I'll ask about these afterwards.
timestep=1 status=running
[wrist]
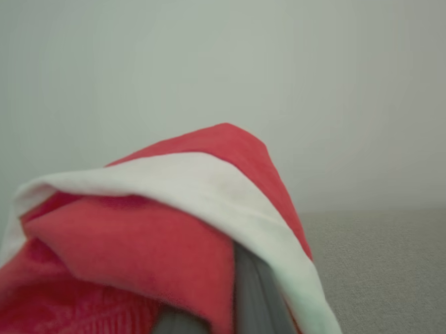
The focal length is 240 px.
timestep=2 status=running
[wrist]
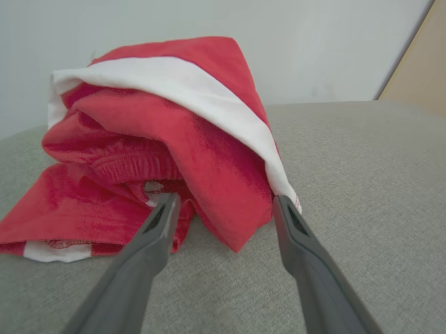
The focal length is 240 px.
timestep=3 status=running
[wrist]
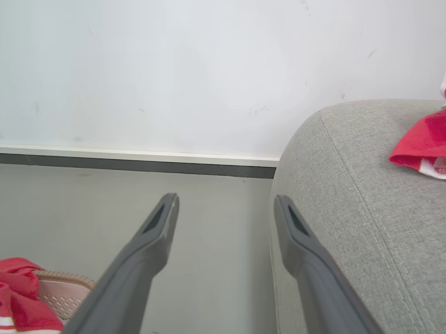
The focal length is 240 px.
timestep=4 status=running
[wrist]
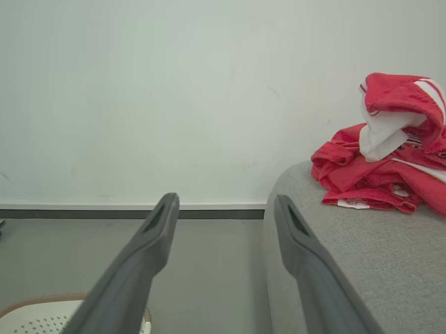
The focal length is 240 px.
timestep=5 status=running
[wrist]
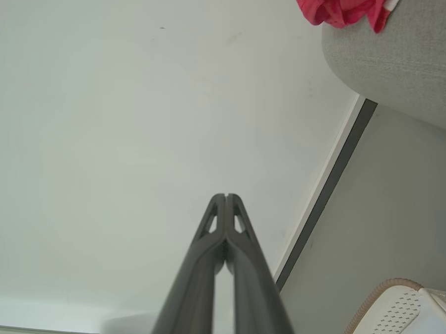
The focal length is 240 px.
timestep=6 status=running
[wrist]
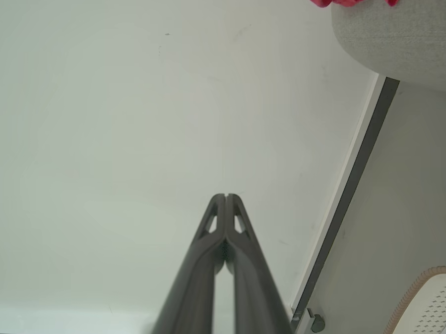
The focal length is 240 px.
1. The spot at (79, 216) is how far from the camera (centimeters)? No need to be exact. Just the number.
76
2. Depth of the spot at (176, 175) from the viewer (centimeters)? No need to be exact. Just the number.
71
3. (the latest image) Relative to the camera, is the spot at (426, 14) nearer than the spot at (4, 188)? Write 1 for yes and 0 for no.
1
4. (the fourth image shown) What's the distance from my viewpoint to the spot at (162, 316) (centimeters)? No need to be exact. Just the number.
54
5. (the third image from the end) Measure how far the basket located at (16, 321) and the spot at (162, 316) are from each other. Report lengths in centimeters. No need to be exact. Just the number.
28
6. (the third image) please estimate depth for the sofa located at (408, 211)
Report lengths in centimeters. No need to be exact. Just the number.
17
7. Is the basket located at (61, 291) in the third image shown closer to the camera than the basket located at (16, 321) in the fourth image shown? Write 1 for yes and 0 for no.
1
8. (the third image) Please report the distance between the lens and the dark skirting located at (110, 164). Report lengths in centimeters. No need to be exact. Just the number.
72
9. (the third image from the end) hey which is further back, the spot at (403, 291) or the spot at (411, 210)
spot at (411, 210)
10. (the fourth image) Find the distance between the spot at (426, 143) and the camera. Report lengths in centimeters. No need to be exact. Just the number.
27
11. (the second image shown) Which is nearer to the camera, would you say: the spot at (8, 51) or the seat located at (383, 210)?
seat located at (383, 210)
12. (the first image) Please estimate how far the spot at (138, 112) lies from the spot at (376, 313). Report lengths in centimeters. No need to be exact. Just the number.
64
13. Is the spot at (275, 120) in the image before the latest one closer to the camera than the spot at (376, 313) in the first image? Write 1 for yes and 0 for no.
0
